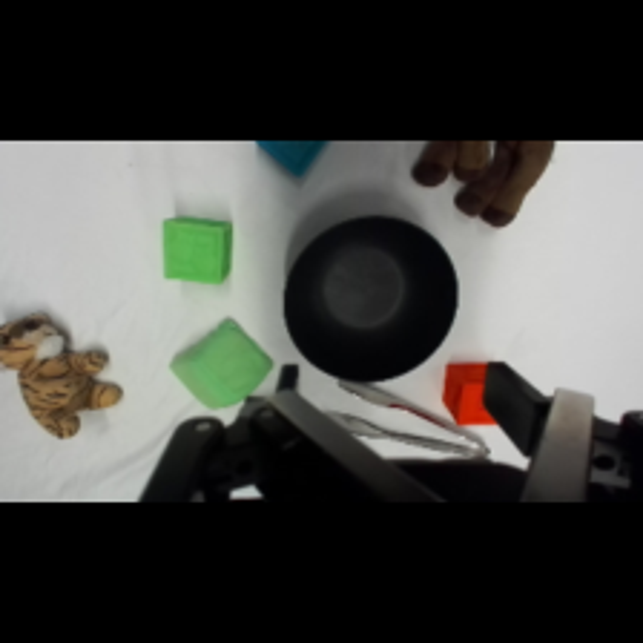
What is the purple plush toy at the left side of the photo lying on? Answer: The plush toy is not purple but orange-brown with dark stripes, and it is lying on a white cloth surface.
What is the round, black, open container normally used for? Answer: It is a bowl, which is normally used for holding or serving food.
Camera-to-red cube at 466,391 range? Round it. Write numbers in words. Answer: Thirty-nine centimetres
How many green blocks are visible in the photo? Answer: Two green blocks.
